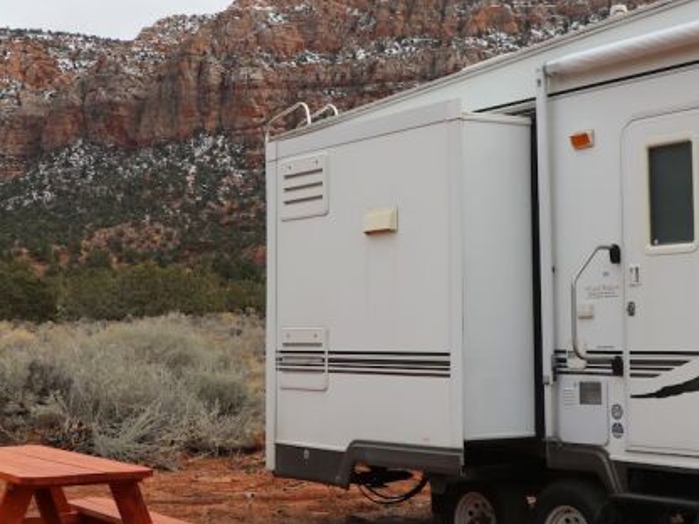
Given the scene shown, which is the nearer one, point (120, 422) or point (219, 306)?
point (120, 422)

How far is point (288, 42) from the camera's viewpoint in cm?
6401

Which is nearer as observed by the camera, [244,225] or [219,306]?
[219,306]

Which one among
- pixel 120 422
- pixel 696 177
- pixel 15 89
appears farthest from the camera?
pixel 15 89

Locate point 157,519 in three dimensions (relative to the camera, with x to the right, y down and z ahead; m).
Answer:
(-1.09, 1.46, 6.62)

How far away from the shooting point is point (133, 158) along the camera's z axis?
5816 cm

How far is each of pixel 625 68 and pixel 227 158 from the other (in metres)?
50.9

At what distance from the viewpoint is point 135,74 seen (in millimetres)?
69180

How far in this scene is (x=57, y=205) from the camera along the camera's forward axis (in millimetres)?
54614

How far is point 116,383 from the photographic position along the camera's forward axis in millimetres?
12873

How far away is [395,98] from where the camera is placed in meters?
7.84

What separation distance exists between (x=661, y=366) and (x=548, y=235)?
1.06 m

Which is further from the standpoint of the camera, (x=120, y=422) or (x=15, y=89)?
(x=15, y=89)

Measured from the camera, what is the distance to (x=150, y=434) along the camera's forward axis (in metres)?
12.2

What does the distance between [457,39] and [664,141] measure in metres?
53.2

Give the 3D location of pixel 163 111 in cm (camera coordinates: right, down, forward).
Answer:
(-994, -805, 6249)

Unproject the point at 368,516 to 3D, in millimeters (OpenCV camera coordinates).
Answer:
(148, 1962, 9065)

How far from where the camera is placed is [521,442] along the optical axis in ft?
22.2

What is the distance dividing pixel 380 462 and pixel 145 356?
30.5 feet

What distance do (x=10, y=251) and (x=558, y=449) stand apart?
44824 millimetres

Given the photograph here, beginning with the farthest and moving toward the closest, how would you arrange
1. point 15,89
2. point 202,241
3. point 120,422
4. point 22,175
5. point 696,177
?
1. point 15,89
2. point 22,175
3. point 202,241
4. point 120,422
5. point 696,177

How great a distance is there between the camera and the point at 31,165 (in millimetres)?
61054

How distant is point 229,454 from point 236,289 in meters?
24.0
